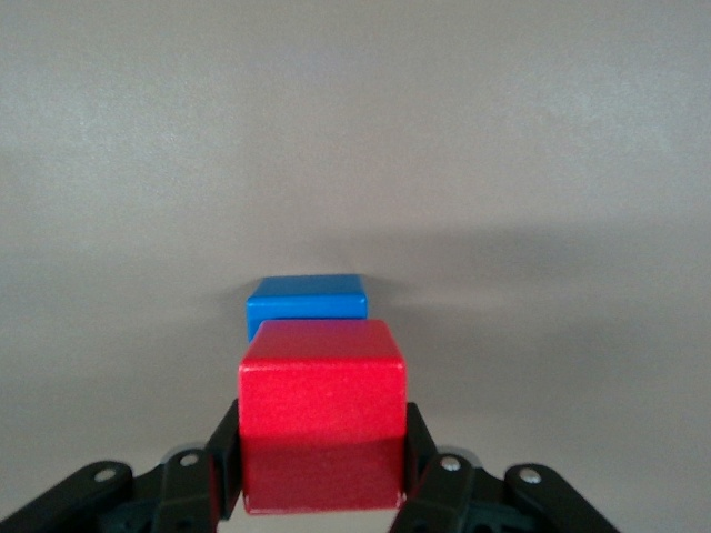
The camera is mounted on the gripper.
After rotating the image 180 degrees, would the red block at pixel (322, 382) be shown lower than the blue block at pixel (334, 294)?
No.

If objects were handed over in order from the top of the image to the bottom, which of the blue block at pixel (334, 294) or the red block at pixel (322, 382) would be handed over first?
The blue block.

